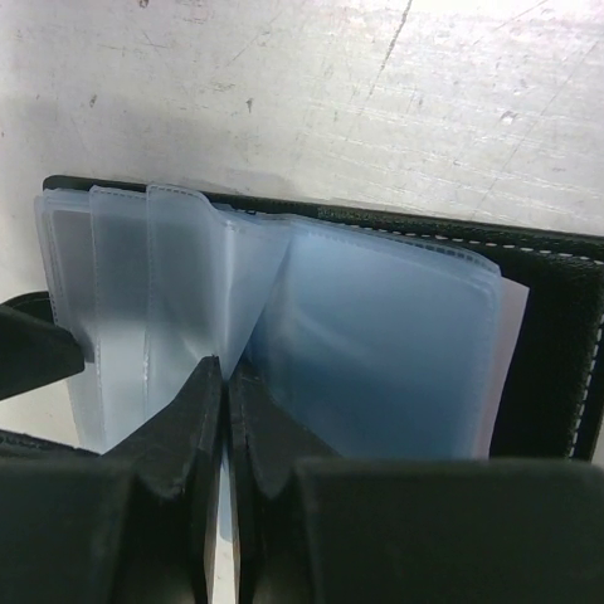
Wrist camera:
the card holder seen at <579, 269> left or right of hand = Right.
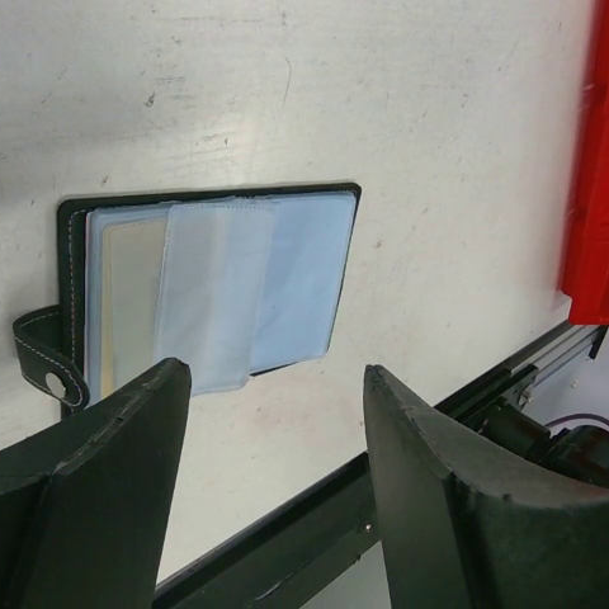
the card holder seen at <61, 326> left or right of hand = Left.
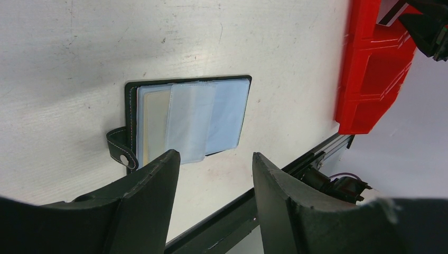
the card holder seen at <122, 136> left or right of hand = Left.
